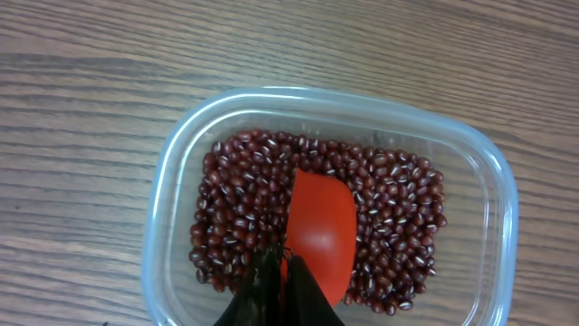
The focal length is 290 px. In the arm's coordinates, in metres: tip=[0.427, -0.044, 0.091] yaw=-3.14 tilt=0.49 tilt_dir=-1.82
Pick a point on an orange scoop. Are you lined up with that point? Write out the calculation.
Orange scoop: at (322, 208)
Where the gripper would land: (272, 231)
Gap right in the picture ~ 0.017 m
Gap up in the picture ~ 0.017 m
Picture right, in the arm's axes = (cos(yaw), sin(yaw)) = (cos(-3.14), sin(-3.14)) = (-1.000, -0.002)
Picture up, in the arm's axes = (-sin(yaw), cos(yaw)) = (0.002, -1.000)
Move = gap right * picture right + gap up * picture up = 0.017 * (-1.000, -0.002) + 0.017 * (0.002, -1.000) = (-0.017, -0.017) m
Goal = tip + move = (0.427, -0.044) + (-0.017, -0.017) = (0.410, -0.061) m
Distance to move = sqrt((-0.017)**2 + (-0.017)**2) = 0.024 m
Lined up (within 0.02 m)? 0.024 >= 0.02, so no
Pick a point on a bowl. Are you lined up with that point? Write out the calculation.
Bowl: at (465, 299)
Where the gripper would land: (272, 231)
Gap right in the picture ~ 0.139 m
Gap up in the picture ~ -0.055 m
Picture right, in the arm's axes = (cos(yaw), sin(yaw)) = (cos(-3.14), sin(-3.14)) = (-1.000, -0.002)
Picture up, in the arm's axes = (-sin(yaw), cos(yaw)) = (0.002, -1.000)
Move = gap right * picture right + gap up * picture up = 0.139 * (-1.000, -0.002) + (-0.055) * (0.002, -1.000) = (-0.139, 0.055) m
Goal = tip + move = (0.427, -0.044) + (-0.139, 0.055) = (0.288, 0.011) m
Distance to move = sqrt((-0.139)**2 + 0.055**2) = 0.149 m
Lined up (within 0.02 m)? 0.149 >= 0.02, so no
